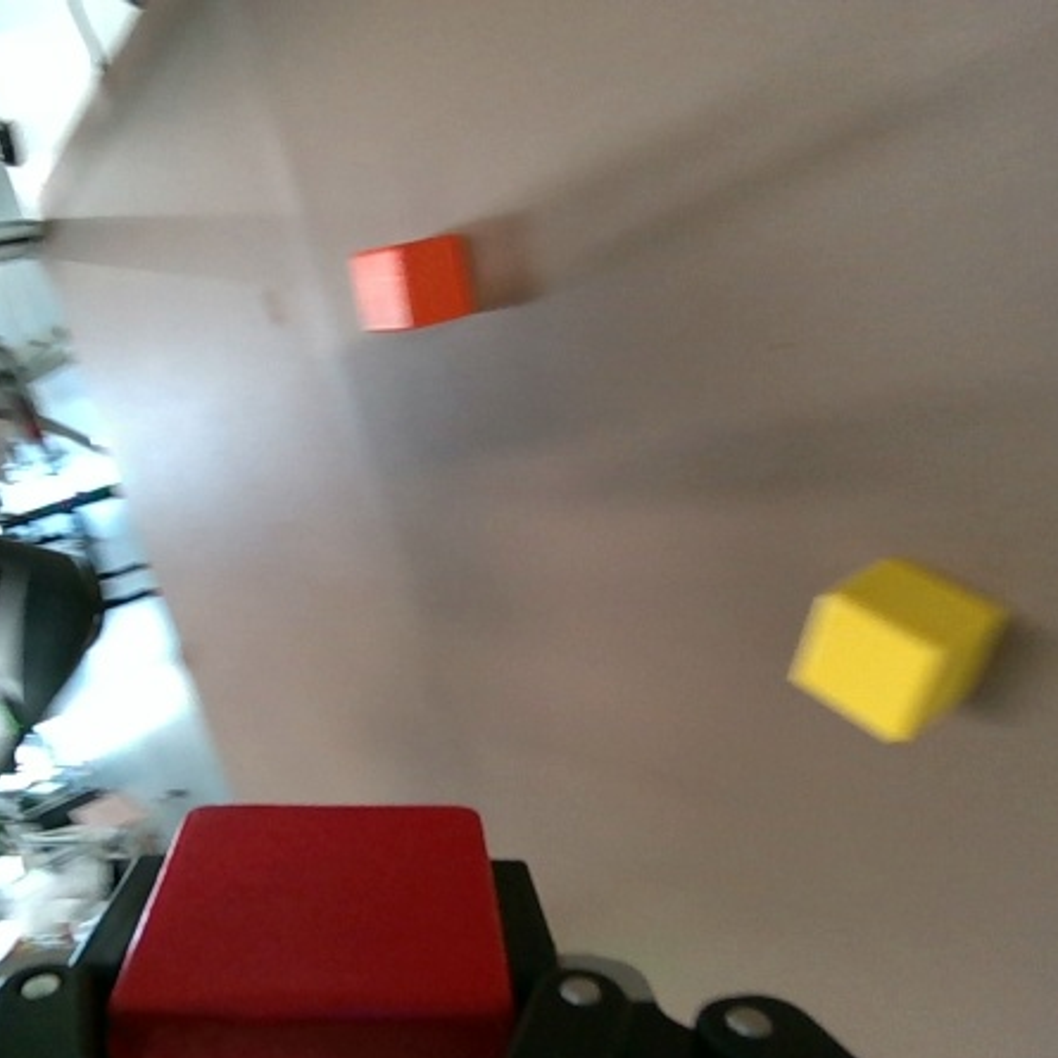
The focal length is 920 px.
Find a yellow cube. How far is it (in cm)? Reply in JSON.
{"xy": [895, 650], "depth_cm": 35.0}
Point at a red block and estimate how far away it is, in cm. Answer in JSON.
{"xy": [303, 940], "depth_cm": 12.0}
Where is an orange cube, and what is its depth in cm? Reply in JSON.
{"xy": [412, 284], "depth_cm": 54.6}
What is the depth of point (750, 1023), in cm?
10.5
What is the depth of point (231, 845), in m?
0.14
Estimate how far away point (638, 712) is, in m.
0.56
